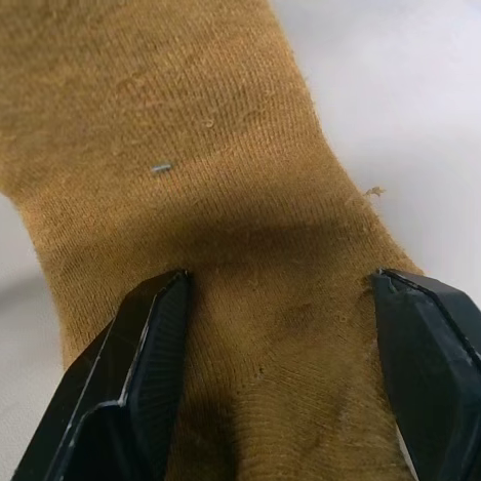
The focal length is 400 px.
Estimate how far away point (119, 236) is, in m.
0.09
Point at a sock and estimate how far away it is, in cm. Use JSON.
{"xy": [147, 130], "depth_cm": 8.8}
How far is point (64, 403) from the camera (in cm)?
6.0
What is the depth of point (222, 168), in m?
0.09
